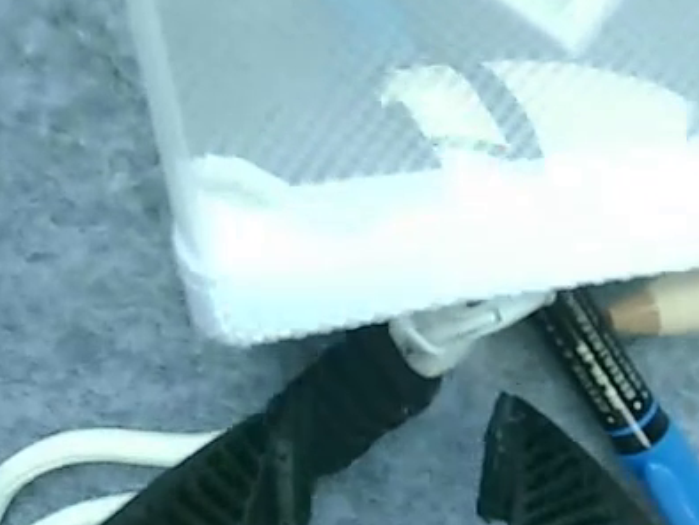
Q: I want to know how far the blue cap at (657, 451) is from the camera.
A: Roughly 5 inches from the viewpoint.
Q: Give the depth of the spot at (165, 295) relative to the camera.
A: 5 inches.
Q: Judging from the image, how far is the blue cap at (657, 451) from the spot at (165, 295)?
A: 3 inches
Q: What distance separates the spot at (112, 329) from the spot at (439, 86)?
A: 3 inches or so.
Q: How far apart are the spot at (100, 208) and the spot at (529, 125) in real space, point to point?
A: About 3 inches apart.
Q: Work out how far the spot at (100, 208) is from the camera's viewpoint.
A: Approximately 5 inches.
Q: For my depth test, please say which of the spot at (529, 125) and the spot at (408, 524) is the farther object.
A: Farther: the spot at (408, 524)
